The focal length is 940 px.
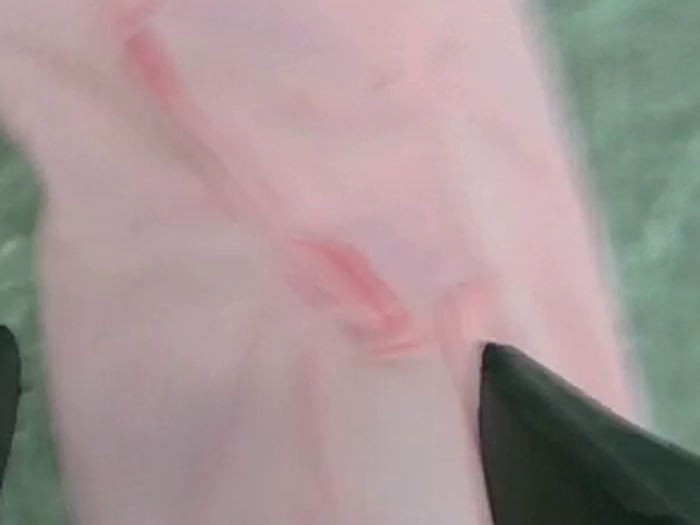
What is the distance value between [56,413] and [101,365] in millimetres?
22

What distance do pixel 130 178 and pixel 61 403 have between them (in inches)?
3.17

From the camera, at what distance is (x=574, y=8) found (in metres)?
0.44

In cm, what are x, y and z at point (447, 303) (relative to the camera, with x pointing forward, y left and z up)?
(38.4, -3.8, -1.6)

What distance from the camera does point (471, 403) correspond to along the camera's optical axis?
1.257 feet

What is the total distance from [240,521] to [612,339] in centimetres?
19.3

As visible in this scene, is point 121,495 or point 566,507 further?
point 121,495

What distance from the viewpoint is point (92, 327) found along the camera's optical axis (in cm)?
31.0

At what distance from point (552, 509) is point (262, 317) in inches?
9.44

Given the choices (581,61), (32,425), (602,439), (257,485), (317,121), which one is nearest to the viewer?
(602,439)

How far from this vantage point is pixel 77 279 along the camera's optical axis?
31.0 centimetres

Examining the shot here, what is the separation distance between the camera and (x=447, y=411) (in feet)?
1.24

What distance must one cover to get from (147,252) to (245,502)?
0.09 m

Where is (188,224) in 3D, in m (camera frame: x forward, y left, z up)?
(0.332, 0.058, 0.014)

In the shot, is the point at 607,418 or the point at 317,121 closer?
the point at 607,418

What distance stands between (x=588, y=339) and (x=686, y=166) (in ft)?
0.36

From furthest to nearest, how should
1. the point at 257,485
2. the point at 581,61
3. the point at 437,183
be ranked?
the point at 581,61 > the point at 437,183 > the point at 257,485

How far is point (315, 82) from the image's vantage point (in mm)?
366

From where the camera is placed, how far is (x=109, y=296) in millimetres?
314

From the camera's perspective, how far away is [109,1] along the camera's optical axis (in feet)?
1.07

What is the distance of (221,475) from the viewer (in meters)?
0.33

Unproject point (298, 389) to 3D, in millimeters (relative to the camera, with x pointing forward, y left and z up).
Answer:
(345, 19, -47)
